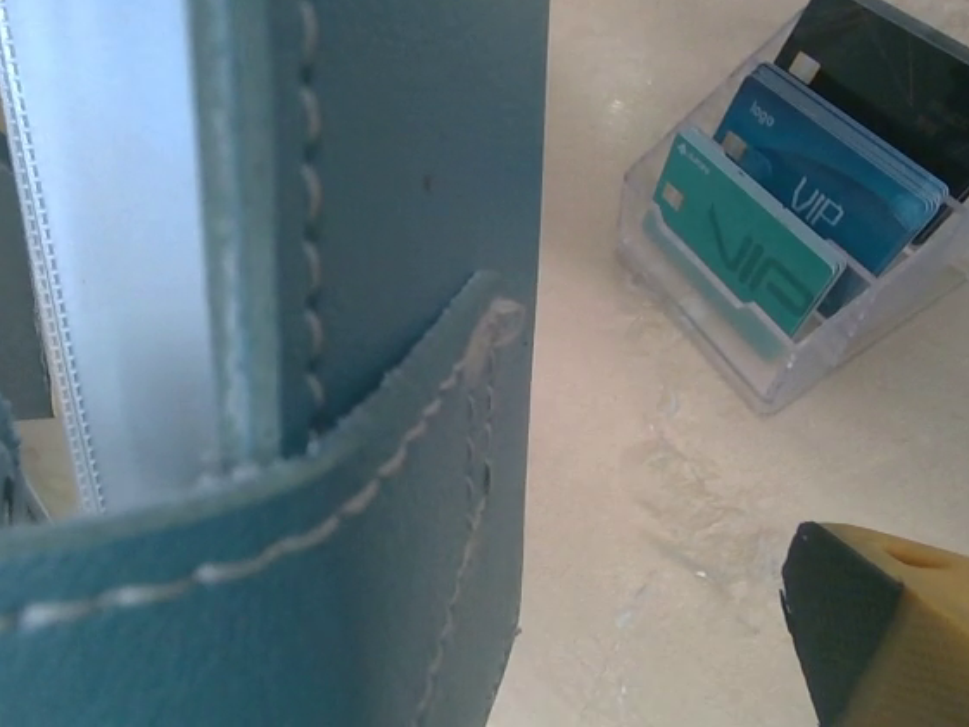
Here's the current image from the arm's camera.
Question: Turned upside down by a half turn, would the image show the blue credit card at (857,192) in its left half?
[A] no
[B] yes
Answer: [B] yes

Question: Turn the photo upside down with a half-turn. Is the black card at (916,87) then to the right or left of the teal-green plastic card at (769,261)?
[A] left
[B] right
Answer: [A] left

